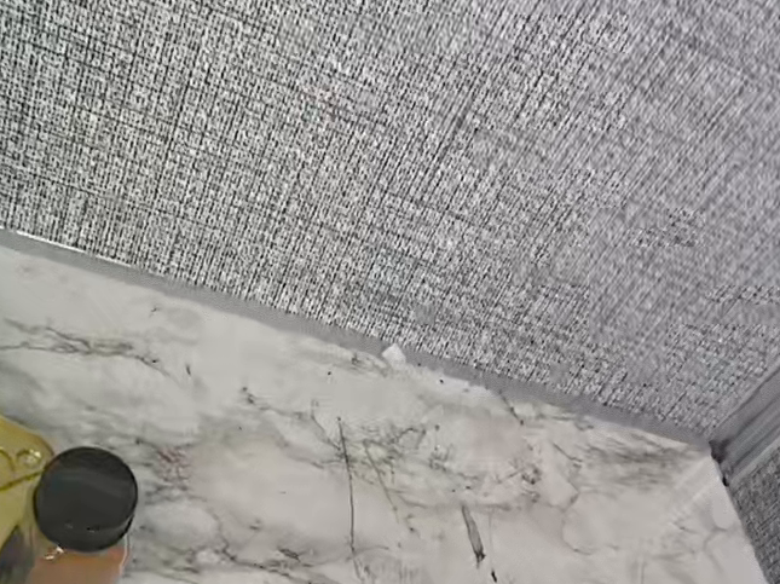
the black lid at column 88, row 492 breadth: 4.2cm.
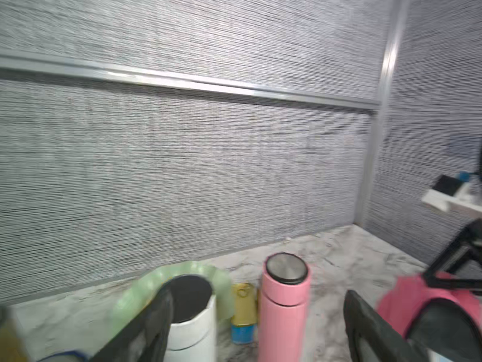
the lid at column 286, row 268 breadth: 5.2cm.
